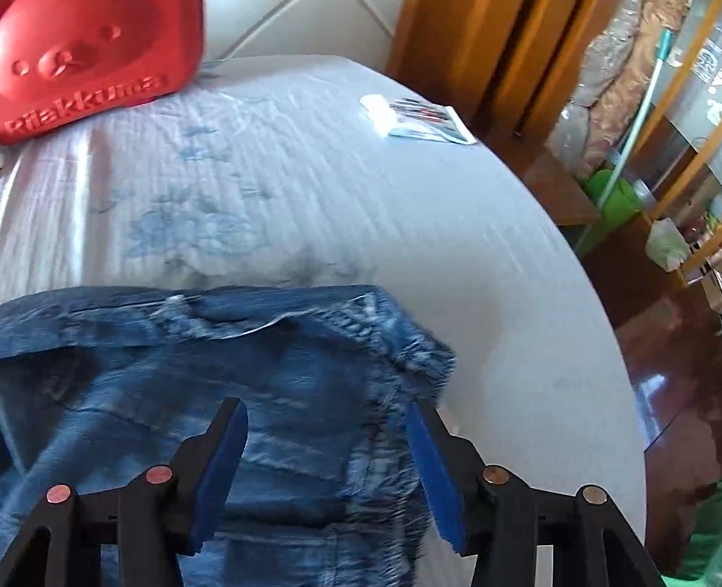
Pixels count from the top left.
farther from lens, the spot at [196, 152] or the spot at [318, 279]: The spot at [196, 152]
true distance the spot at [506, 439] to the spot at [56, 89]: 20.4 inches
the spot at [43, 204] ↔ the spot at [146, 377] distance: 9.2 inches
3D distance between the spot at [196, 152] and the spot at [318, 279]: 7.1 inches
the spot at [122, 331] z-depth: 6.3 inches
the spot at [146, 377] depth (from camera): 6.3 inches
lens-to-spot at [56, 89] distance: 8.9 inches
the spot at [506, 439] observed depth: 8.4 inches
